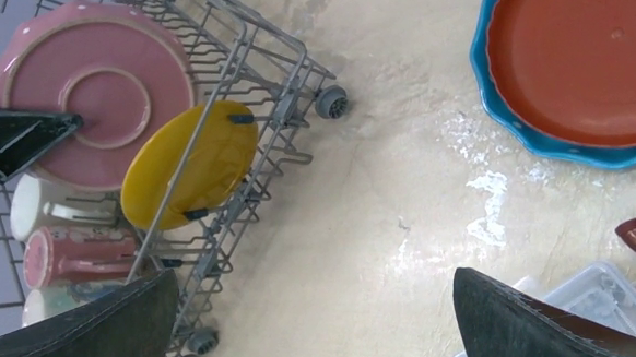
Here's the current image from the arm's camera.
**Question:** Picture-wise, does getting the pink dotted plate seen at (93,62) to the small yellow plate seen at (222,155) require moving it down or up?
**Answer:** Down.

**Question:** If the red-orange plate seen at (629,30) were picked up and set down at the pink dotted plate seen at (93,62), which way would it have moved across the image: left or right?
**Answer:** Left.

**Question:** Which vertical direction in the frame gets the blue plate seen at (611,158) over to the pink dotted plate seen at (93,62)?
**Answer:** Up.

**Question:** To sit in the horizontal centre of the image, should the blue plate seen at (611,158) move right or left?
**Answer:** Left.

**Question:** So in this frame, is the gripper off to the left or the right of the small yellow plate seen at (222,155)?
**Answer:** Right.

